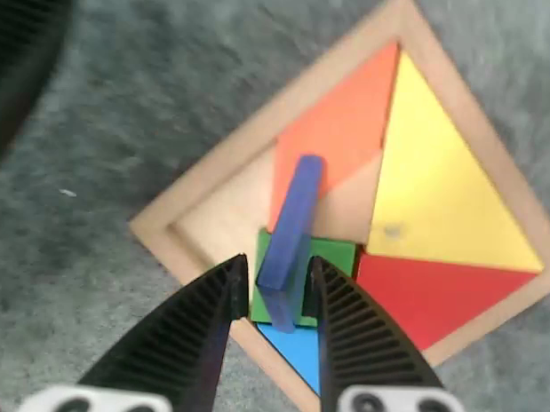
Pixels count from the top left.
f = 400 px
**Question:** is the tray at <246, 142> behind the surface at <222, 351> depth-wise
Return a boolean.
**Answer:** True

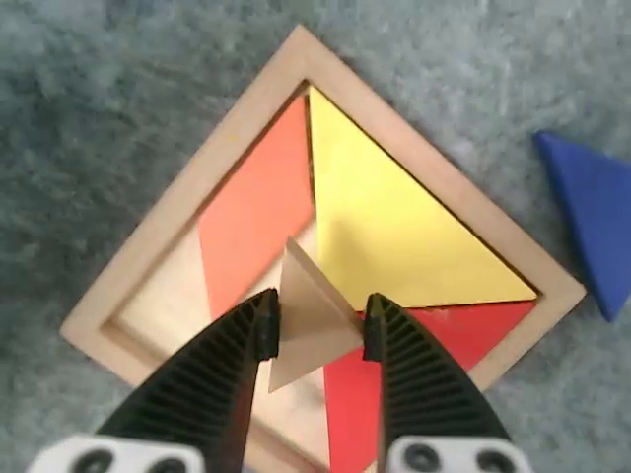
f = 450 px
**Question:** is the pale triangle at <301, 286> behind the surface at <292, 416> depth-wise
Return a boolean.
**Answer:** False

